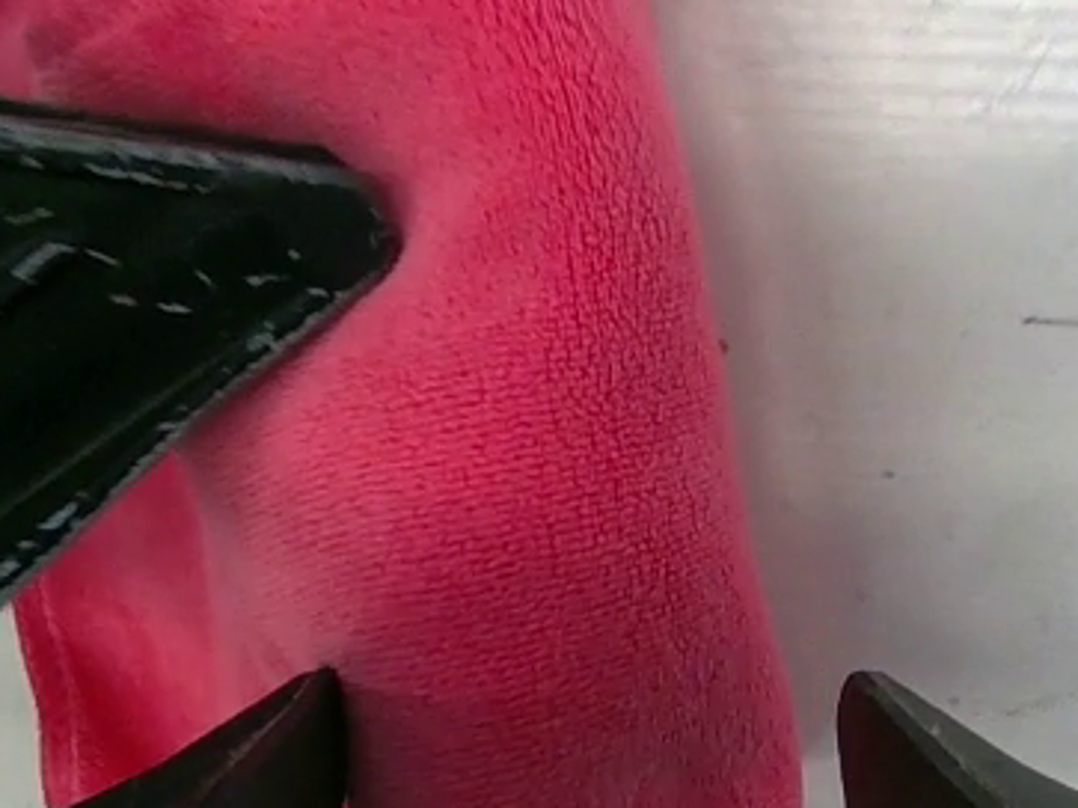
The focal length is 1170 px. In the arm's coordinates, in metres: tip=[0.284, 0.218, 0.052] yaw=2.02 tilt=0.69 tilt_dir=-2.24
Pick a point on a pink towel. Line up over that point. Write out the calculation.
Pink towel: at (470, 509)
Spot straight below the gripper: (592, 699)
Error right in the image ≈ -0.011 m
Error up in the image ≈ 0.026 m
Image right, in the arm's axes = (cos(yaw), sin(yaw)) = (cos(2.02), sin(2.02)) = (-0.434, 0.901)
Image up, in the arm's axes = (-sin(yaw), cos(yaw)) = (-0.901, -0.434)
Move = error right * image right + error up * image up = -0.011 * (-0.434, 0.901) + 0.026 * (-0.901, -0.434) = (-0.019, -0.021) m
Goal = tip + move = (0.284, 0.218) + (-0.019, -0.021) = (0.265, 0.197) m
Distance to move = sqrt((-0.019)^2 + (-0.021)^2) = 0.028 m
Already lined up (within 0.02 m)? 0.028 >= 0.02, so no
